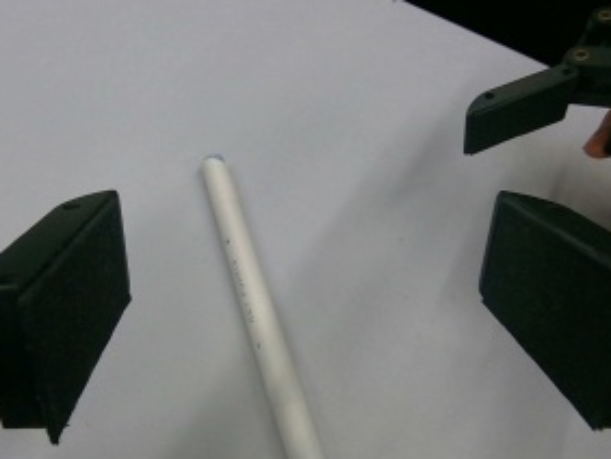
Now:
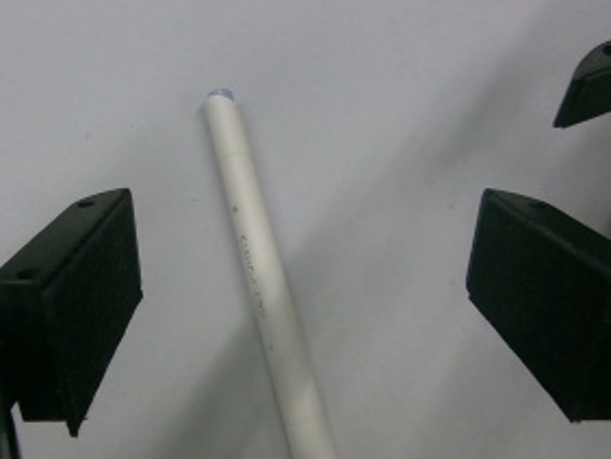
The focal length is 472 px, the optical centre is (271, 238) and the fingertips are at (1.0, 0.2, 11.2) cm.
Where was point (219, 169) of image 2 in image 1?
[214, 213]
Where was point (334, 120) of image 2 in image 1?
[305, 176]
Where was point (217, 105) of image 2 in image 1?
[211, 165]
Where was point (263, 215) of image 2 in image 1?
[250, 246]
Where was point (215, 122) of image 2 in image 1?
[210, 177]
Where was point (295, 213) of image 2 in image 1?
[277, 246]
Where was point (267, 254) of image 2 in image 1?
[255, 274]
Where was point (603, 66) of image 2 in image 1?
[485, 106]
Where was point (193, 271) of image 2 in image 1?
[192, 293]
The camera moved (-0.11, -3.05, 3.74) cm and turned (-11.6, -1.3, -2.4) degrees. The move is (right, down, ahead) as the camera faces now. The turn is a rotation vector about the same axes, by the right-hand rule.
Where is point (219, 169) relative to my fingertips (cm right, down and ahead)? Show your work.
In image 1: (214, 213)
Lens distortion: small
Corrected for the turn = (214, 213) rotated by (11.6, 1.3, 2.4) degrees = (226, 113)
Disparity in y = 113 − 169 = -56 px
Pixels from centre = 113 − 238 = -125 px
Depth = (focal length × move down − pixels from centre × move ahead) / disparity = (472 × (-3.05) − (-125) × 3.74) / (-56) = (-1439.6 − (-467.5)) / (-56) = -972.1 / (-56) = 17.4 cm
Right of the camera = (x − centre x) × depth / focal length = (219 − 271) × 17.4 / 472 = -1.9 cm
Down from the camera = (y − centre y) × depth / focal length = (169 − 238) × 17.4 / 472 = -2.5 cm
From the fingertips = (right, down, depth) − fingertips = (-1.9, -2.5, 17.4) − (1.0, 0.2, 11.2) = (-2.9, -2.7, 6.2) cm
If I closed now, would that point be between the fingertips? no
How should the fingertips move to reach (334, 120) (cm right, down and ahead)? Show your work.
In image 1: (305, 176)
Lens distortion: small
Corrected for the turn = (305, 176) rotated by (11.6, 1.3, 2.4) degrees = (323, 76)
Disparity in y = 76 − 120 = -44 px
Pixels from centre = 76 − 238 = -162 px
Depth = (focal length × move down − pixels from centre × move ahead) / disparity = (472 × (-3.05) − (-162) × 3.74) / (-44) = (-1439.6 − (-605.88)) / (-44) = -833.72 / (-44) = 18.9 cm
Right of the camera = (x − centre x) × depth / focal length = (334 − 271) × 18.9 / 472 = 2.5 cm
Down from the camera = (y − centre y) × depth / focal length = (120 − 238) × 18.9 / 472 = -4.7 cm
From the fingertips = (right, down, depth) − fingertips = (2.5, -4.7, 18.9) − (1.0, 0.2, 11.2) = (1.5, -4.9, 7.7) cm
If I closed now, would that point be between the fingertips? no
